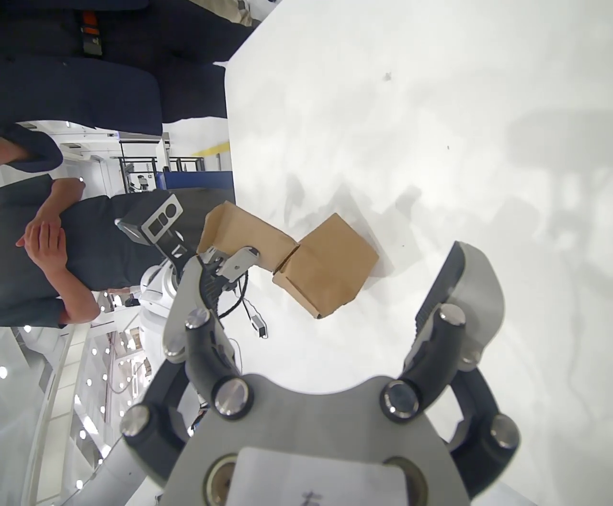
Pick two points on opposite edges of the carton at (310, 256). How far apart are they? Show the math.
Physical span ≈ 19.6 cm
Opposite edges: (218, 205), (362, 286)
Apparent span = √((362 − 218)² + (286 − 205)²) = 165 px
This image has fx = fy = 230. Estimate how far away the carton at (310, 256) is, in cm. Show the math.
Distance from the camera = focal length × physical span / apparent span = 230 × 19.6 / 165 = 27.3 cm
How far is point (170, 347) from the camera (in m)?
0.074
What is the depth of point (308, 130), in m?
0.360
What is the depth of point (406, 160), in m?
0.246
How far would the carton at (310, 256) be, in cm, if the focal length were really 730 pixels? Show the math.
Distance from the camera = focal length × physical span / apparent span = 730 × 19.6 / 165 = 86.7 cm
